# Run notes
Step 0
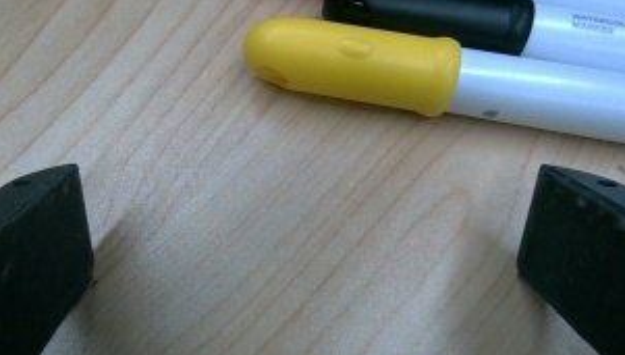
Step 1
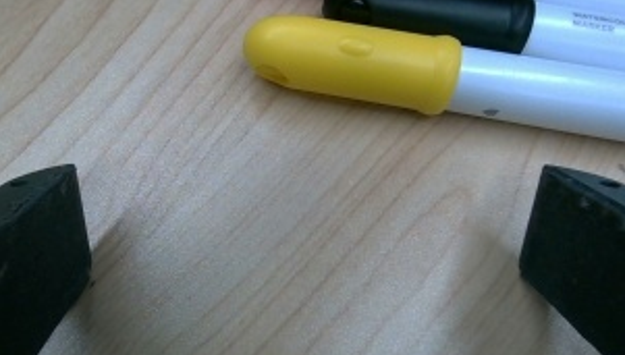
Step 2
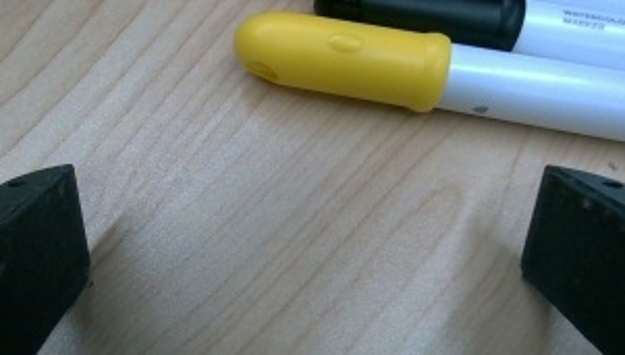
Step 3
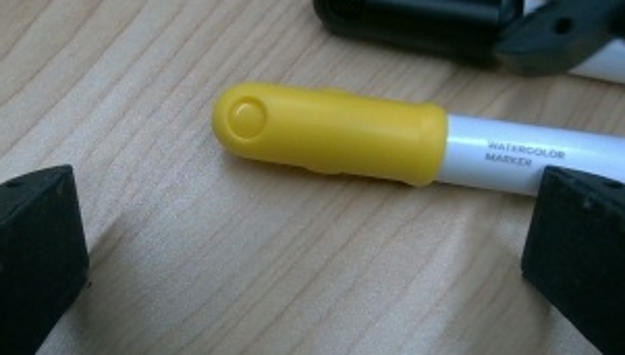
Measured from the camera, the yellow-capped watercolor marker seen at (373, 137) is 9.0 cm away.
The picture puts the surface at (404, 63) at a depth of 11.8 cm.
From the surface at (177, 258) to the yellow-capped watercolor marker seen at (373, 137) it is 4.7 cm.
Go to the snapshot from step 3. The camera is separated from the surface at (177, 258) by 9.2 cm.
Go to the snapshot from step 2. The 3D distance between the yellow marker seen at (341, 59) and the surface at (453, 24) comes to 2.9 cm.
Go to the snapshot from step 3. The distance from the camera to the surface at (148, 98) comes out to 10.7 cm.
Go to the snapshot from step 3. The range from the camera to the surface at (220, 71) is 11.2 cm.
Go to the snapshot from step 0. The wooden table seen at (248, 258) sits 9.4 cm from the camera.
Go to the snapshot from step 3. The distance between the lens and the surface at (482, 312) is 9.3 cm.
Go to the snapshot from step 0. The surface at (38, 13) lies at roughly 11.6 cm from the camera.
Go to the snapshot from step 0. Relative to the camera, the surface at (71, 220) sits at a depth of 7.3 cm.
